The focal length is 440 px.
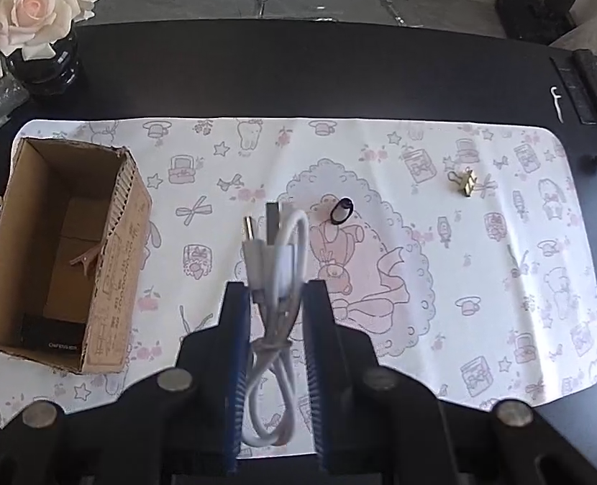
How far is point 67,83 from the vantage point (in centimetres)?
46.5

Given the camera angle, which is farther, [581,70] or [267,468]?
[581,70]

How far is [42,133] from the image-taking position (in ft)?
1.55

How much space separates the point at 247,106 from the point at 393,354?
0.35 meters

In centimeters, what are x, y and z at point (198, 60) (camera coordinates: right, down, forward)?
(-13.4, -24.1, 54.3)

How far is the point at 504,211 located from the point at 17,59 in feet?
2.10

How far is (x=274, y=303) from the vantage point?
0.423 ft

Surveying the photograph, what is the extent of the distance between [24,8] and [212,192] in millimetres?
287

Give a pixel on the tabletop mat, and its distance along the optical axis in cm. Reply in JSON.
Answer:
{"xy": [516, 279], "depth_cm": 52.2}

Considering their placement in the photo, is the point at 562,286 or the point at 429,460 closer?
the point at 429,460

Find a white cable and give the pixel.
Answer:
(277, 273)

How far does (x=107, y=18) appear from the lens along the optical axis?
142.2 centimetres

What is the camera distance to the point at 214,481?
0.41 m

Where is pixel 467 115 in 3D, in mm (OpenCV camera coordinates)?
(245, -176, 583)

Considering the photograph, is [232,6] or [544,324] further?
[232,6]

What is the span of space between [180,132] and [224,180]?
0.279ft

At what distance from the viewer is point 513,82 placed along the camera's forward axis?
62.0 centimetres

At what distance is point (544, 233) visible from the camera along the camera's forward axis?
1.797 ft

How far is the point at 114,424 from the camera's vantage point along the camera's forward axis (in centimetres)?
7.0
